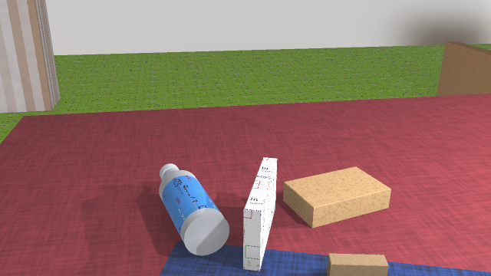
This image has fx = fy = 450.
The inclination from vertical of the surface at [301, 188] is 90°.
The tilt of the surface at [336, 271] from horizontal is 90°.
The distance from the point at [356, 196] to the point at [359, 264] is 14.6 cm.
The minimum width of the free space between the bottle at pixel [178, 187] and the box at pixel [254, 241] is 2.4 cm.
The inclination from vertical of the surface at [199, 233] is 0°.
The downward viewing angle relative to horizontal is 22°.
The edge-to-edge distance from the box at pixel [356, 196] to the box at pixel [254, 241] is 2.3 cm.
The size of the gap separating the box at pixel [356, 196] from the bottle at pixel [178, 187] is 11.8 cm.
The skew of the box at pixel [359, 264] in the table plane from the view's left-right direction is 2°.
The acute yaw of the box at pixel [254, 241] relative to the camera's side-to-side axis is 79°.
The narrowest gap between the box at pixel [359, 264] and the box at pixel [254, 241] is 7.6 cm.
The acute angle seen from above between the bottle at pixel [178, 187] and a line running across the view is 67°.
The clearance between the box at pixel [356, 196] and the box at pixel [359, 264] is 9.2 cm.
